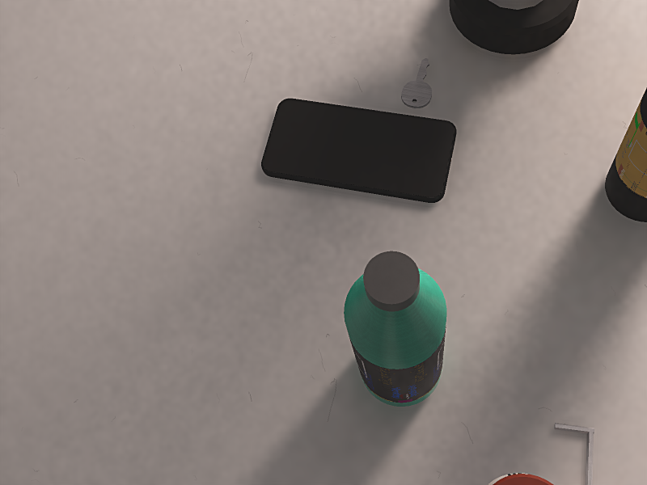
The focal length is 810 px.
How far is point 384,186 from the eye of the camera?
66.2 cm

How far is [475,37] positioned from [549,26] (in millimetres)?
62

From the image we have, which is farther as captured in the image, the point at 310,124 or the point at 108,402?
the point at 310,124

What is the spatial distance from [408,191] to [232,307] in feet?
0.554

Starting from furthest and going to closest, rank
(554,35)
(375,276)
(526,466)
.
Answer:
(554,35) > (526,466) > (375,276)

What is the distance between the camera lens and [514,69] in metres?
0.700

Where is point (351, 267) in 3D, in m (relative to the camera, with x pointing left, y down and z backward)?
(-0.022, 0.020, -0.648)

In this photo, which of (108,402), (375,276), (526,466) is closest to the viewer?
(375,276)

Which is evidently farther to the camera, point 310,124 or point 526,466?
point 310,124

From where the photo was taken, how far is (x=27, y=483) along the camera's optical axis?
0.611 metres

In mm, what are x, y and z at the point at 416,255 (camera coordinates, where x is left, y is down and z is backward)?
(-73, 11, -645)

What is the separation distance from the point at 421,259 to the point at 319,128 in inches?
5.67

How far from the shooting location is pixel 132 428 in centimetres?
61.8

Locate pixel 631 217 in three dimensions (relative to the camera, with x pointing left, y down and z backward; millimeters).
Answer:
(-240, -19, -635)

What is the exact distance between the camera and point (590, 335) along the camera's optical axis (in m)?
0.606

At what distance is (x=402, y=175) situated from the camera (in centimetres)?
66.4

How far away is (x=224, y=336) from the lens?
63.8 cm

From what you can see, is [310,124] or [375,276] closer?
[375,276]

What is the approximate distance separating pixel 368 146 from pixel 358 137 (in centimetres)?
1.2

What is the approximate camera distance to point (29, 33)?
77.5 cm

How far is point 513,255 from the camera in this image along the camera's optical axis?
63.6 centimetres

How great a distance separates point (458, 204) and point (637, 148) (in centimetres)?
14.8

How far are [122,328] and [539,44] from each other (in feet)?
1.378
